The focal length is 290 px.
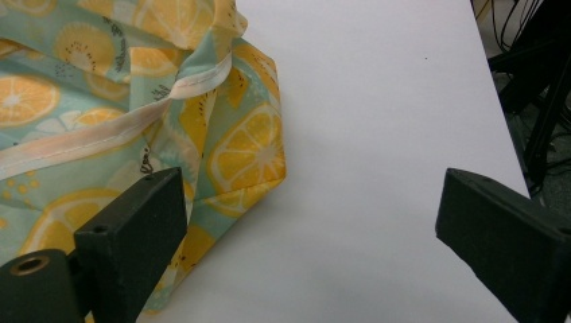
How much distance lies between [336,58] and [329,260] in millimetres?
164

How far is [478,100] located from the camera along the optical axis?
8.93 inches

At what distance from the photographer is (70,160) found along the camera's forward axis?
0.081 meters

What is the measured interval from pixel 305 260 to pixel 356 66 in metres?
0.162

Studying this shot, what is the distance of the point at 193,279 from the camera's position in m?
0.138

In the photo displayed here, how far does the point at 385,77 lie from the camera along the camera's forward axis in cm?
23.2

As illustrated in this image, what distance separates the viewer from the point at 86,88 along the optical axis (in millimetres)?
193

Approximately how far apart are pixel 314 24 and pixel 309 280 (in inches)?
8.74

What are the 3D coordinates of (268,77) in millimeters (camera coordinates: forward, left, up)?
(156, 9, 45)

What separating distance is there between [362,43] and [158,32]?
0.177 m

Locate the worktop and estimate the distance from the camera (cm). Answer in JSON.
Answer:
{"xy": [376, 135], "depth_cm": 19.7}

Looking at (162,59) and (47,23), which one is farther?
(47,23)

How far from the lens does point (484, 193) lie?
79 mm

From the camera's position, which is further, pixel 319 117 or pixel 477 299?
pixel 319 117

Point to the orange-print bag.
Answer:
[135,101]

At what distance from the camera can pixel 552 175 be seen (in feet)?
3.242

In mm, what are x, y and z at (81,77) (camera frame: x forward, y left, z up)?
(192, 135, 56)

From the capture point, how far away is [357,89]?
0.220 metres
